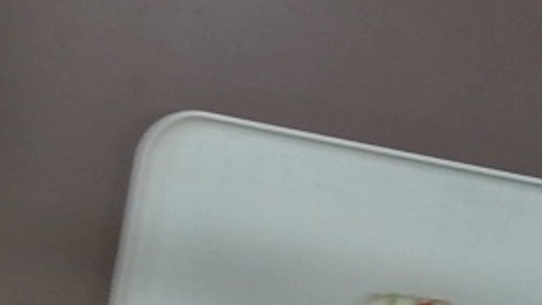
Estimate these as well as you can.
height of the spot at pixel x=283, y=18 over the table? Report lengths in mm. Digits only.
0
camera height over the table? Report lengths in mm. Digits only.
448
